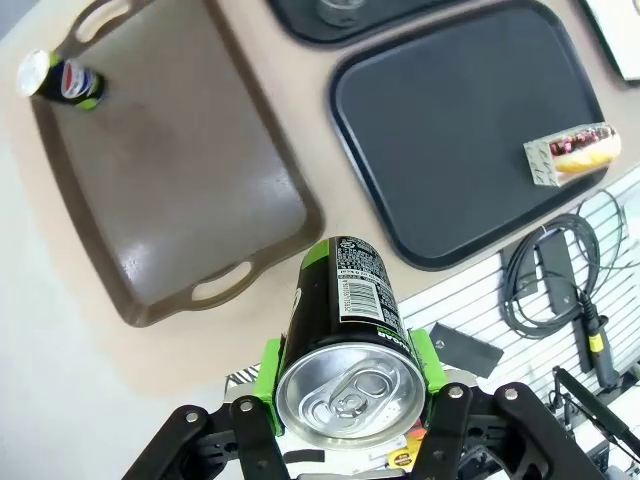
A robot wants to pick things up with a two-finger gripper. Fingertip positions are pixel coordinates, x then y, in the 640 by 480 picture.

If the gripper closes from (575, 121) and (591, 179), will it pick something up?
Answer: Yes

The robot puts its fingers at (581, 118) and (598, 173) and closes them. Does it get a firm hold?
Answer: Yes

